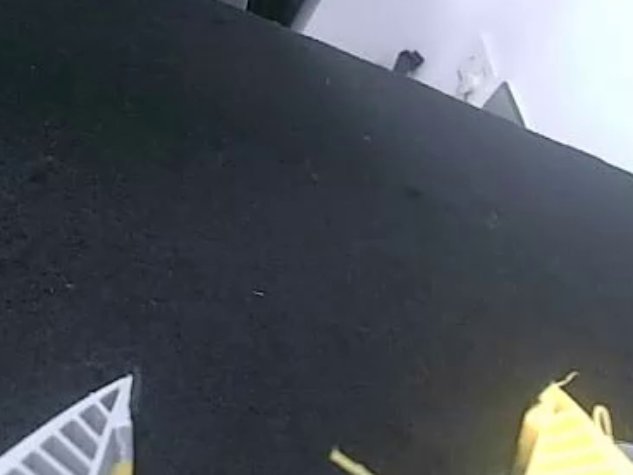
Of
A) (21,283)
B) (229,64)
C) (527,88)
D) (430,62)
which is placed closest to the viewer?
(21,283)

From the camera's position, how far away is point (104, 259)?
248 mm

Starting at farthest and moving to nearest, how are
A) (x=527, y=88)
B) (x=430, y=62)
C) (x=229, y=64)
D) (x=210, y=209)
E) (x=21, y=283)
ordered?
(x=430, y=62) > (x=527, y=88) > (x=229, y=64) > (x=210, y=209) > (x=21, y=283)

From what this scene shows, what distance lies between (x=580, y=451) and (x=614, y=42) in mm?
1243

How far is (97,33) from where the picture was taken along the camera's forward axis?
333 mm

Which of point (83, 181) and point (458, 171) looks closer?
point (83, 181)

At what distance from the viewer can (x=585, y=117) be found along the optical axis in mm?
1258

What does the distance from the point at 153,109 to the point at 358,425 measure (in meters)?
0.152

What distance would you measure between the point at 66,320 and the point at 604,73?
3.845 feet

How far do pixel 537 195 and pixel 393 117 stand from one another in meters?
0.088

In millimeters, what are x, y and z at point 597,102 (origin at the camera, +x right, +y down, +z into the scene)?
(419, -201, 1245)

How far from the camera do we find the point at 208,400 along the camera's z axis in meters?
0.231

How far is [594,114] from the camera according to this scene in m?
1.241

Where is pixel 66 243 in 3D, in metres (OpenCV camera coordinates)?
(-0.080, 0.002, 0.245)

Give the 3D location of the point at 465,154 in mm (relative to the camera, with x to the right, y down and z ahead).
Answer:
(77, -43, 421)

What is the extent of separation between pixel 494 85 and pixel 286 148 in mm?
1267

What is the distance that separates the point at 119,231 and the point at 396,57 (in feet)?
5.471

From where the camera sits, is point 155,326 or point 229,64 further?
point 229,64

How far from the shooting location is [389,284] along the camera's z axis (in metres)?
0.314

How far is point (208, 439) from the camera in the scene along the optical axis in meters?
0.222

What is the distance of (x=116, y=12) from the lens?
1.150 feet

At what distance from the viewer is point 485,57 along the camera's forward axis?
1598mm

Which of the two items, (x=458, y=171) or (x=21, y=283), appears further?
(x=458, y=171)
